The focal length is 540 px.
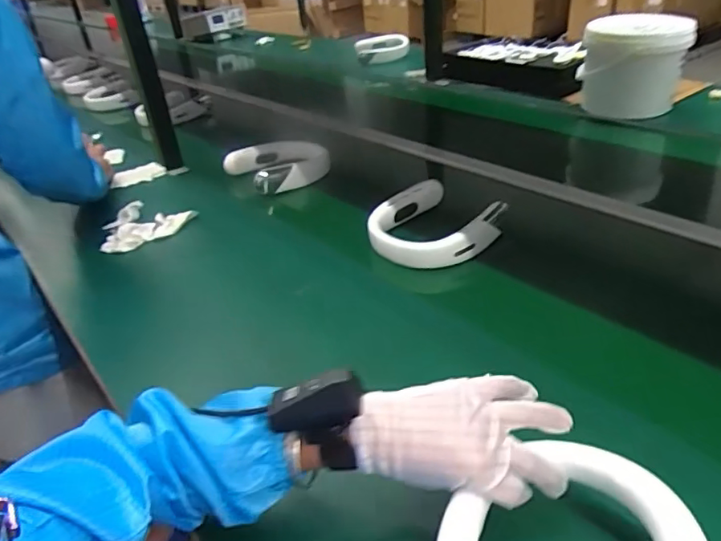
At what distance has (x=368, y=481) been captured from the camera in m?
0.495

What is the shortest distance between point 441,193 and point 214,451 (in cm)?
68.2

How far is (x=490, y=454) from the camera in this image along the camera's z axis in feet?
1.283

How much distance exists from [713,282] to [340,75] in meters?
1.459

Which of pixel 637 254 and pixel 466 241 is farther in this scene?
pixel 637 254

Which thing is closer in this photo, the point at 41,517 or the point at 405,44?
the point at 41,517

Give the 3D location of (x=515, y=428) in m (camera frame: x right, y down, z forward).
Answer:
(0.120, 0.122, 0.416)

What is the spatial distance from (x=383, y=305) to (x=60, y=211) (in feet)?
2.109

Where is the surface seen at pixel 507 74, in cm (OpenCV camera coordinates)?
(43.6, -58.1, 159.3)

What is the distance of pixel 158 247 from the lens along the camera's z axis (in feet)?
3.228

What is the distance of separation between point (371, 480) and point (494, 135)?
4.271 ft

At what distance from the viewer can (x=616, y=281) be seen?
1.792m

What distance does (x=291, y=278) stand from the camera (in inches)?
35.62

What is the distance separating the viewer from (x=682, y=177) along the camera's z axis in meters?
1.447

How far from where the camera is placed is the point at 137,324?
93.7 cm

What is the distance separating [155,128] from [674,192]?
137.1 centimetres

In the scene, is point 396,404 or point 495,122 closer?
point 396,404

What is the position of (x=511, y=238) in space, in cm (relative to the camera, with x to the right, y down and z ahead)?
(53.9, -11.3, 192.5)

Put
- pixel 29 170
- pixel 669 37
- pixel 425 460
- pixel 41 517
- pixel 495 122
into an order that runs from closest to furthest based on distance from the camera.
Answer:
pixel 41 517 < pixel 425 460 < pixel 29 170 < pixel 669 37 < pixel 495 122

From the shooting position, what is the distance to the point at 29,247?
932 millimetres

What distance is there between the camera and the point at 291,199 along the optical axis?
1134mm

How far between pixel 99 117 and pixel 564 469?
2004 millimetres

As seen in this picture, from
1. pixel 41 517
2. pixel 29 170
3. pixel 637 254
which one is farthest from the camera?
pixel 637 254
